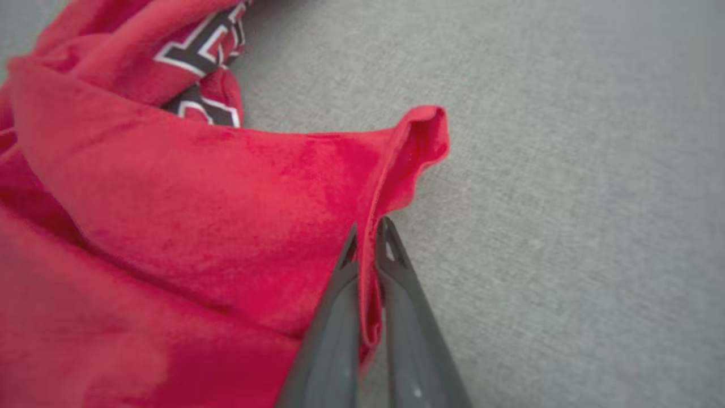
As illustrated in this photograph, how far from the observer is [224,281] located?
10.4cm

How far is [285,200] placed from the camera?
110 millimetres

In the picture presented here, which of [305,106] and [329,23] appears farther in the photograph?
[329,23]

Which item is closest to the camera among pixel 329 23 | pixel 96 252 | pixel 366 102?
pixel 96 252

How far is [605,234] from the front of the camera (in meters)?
0.12

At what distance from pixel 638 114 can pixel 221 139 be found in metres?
0.21

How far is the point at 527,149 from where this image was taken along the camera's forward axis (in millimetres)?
136

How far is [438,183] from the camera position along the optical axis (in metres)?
0.13

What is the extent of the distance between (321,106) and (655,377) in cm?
18.2

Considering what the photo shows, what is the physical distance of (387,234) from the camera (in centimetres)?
9.3

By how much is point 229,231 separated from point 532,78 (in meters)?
0.17

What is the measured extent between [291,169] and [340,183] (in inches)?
0.81

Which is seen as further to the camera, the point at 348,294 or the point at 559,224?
the point at 559,224

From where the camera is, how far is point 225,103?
5.24 inches

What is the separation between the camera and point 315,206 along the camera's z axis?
0.364 feet

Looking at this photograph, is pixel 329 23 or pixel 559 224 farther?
pixel 329 23

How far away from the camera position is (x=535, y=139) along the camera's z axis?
138 mm

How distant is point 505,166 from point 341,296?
10.3 centimetres

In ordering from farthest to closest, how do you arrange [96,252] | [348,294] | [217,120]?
[217,120]
[96,252]
[348,294]

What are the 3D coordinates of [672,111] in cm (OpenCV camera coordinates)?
(17.8, -5.2, 15.1)

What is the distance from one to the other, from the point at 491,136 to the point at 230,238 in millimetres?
128

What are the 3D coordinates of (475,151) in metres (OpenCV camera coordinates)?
(0.054, -0.024, 0.134)

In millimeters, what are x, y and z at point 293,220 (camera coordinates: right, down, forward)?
(-26, 7, 107)
